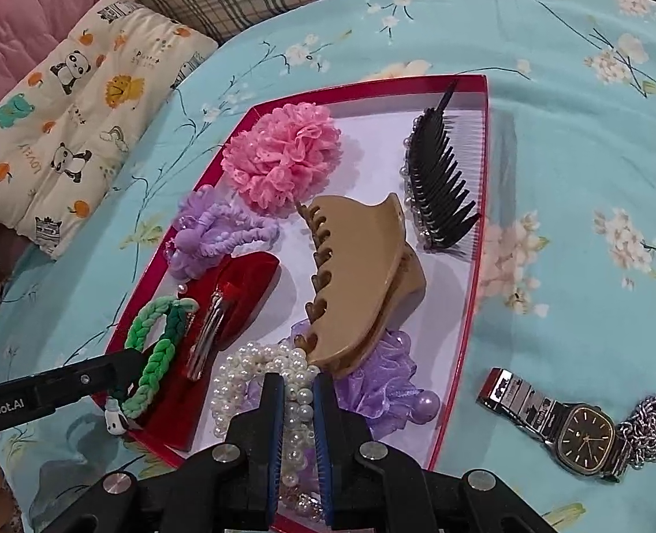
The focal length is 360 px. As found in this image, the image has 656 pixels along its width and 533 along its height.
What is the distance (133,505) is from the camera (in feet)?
0.169

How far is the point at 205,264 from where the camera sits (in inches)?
8.97

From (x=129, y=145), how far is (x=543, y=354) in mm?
537

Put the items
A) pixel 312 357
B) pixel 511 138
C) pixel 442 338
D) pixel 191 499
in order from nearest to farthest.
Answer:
pixel 191 499
pixel 312 357
pixel 442 338
pixel 511 138

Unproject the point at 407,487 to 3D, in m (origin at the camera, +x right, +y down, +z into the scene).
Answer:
(0.018, 0.045, 0.063)

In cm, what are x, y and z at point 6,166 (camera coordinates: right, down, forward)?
(-41.3, -14.4, 30.9)

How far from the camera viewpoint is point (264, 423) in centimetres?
8.6

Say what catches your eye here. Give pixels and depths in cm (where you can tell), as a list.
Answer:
- pearl bracelet (252, 374)
- wristwatch (570, 421): 11.3 cm
- cartoon-print pillow (67, 120): 38.3 cm
- purple scrunchie (385, 380): 13.2 cm

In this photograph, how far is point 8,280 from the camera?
412 millimetres

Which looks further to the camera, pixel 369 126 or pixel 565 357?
pixel 369 126

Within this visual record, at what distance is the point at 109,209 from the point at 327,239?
13.77 inches

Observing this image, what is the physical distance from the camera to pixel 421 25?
280 millimetres

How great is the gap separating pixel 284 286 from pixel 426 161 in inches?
4.30

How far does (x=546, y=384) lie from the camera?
12.8cm

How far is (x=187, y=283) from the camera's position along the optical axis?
0.233m

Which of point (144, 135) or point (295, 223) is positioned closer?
point (295, 223)

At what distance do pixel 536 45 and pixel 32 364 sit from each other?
22.88 inches

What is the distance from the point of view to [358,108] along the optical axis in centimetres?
26.6
